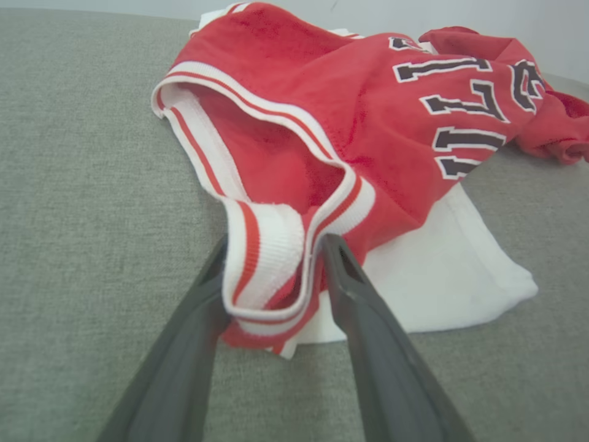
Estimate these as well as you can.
How much distance separates the camera from the point at column 134, row 42 in cm? A rough figure will do. Just the number.
23
How much farther into the scene does the point at column 578, row 110 lie than the point at column 550, row 380 in cm? A rough figure will do. Just the number.
12
How far does the camera sit from the point at column 87, row 363 in cm? A rough figure will do. Just the number.
9
How far off is the point at column 543, row 123 from whoever took this picture in cm? A rough figure will do. Just the number.
21
I'd like to know which is nearer the camera: the point at column 111, row 41 or the point at column 432, row 38.
point at column 111, row 41
